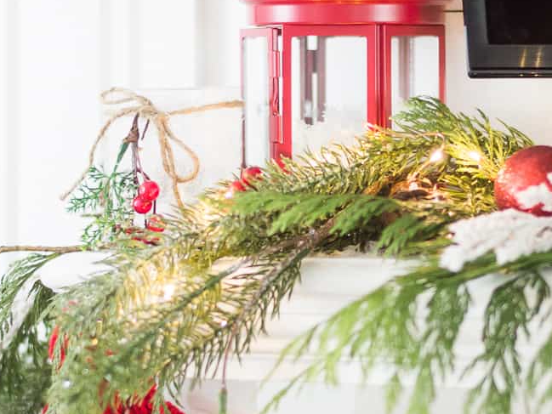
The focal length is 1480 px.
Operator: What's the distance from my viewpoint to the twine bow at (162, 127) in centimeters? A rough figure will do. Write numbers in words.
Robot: one hundred sixteen centimetres
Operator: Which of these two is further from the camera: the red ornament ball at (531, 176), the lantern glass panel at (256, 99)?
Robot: the lantern glass panel
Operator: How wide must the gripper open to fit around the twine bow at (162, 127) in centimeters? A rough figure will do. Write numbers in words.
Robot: eleven centimetres
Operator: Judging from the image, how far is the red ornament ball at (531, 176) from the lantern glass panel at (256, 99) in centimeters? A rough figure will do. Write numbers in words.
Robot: twenty-eight centimetres
